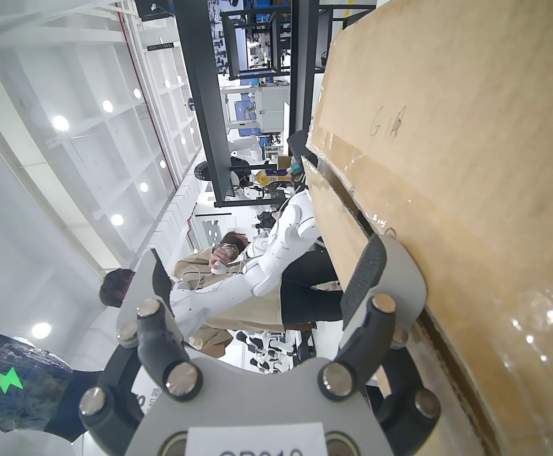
camera depth of the point at 389,71:
0.12 m
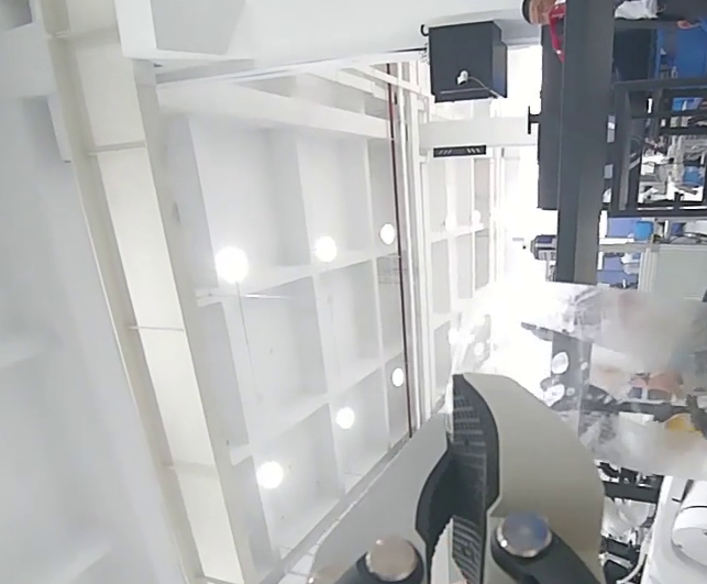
camera depth of the point at 467,80:
3.47 m
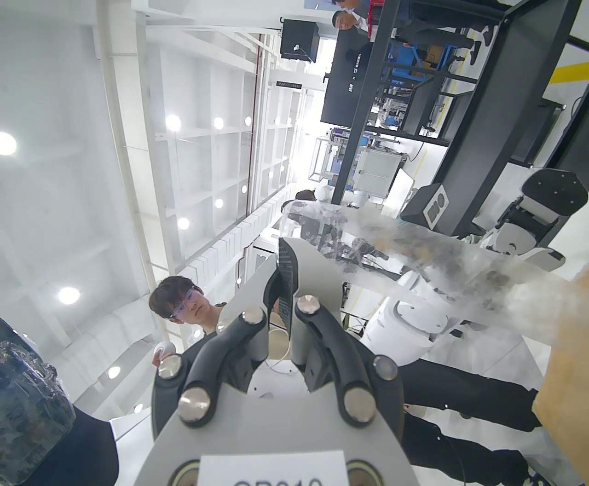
camera depth of the point at 256,21:
2.66 m
